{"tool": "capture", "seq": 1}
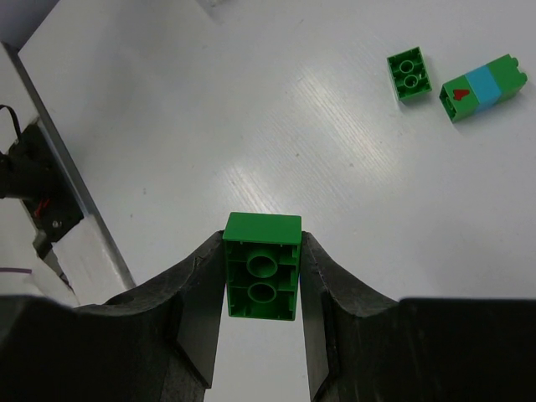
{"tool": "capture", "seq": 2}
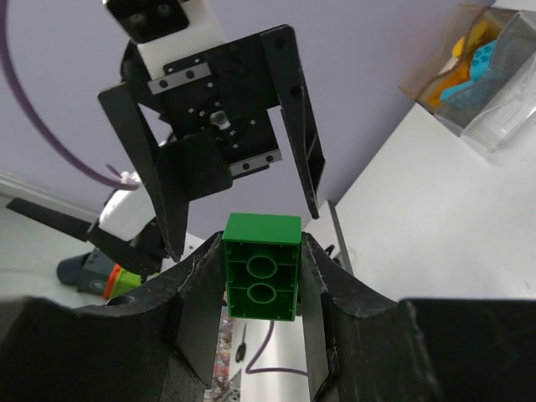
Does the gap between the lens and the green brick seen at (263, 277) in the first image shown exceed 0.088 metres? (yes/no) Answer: yes
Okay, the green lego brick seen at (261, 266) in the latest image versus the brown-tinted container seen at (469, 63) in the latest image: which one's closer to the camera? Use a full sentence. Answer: Of the two, the green lego brick seen at (261, 266) in the latest image and the brown-tinted container seen at (469, 63) in the latest image, the one nearest the camera is the green lego brick.
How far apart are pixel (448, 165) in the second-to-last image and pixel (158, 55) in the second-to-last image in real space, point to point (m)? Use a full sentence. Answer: The straight-line distance between pixel (448, 165) in the second-to-last image and pixel (158, 55) in the second-to-last image is 0.405 metres.
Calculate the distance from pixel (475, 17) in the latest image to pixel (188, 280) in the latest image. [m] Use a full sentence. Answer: The distance from pixel (475, 17) in the latest image to pixel (188, 280) in the latest image is 0.657 metres.
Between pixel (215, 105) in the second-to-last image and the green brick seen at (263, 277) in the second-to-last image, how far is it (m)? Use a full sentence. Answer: The actual distance between the green brick seen at (263, 277) in the second-to-last image and pixel (215, 105) in the second-to-last image is close to 0.330 metres.
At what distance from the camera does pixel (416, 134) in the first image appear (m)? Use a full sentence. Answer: The estimated depth of pixel (416, 134) in the first image from the camera is 0.337 metres.
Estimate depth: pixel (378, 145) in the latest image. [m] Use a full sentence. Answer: Pixel (378, 145) in the latest image lies at roughly 0.773 metres from the camera.
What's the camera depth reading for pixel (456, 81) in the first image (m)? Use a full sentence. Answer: The depth of pixel (456, 81) in the first image is 0.299 metres.
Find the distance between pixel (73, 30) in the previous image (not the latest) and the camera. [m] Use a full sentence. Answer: Relative to the camera, pixel (73, 30) in the previous image (not the latest) sits at a depth of 0.538 metres.
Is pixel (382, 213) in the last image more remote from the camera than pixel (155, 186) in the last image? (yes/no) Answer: yes
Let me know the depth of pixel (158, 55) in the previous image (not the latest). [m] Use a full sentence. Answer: The camera's distance to pixel (158, 55) in the previous image (not the latest) comes out to 0.468 metres.
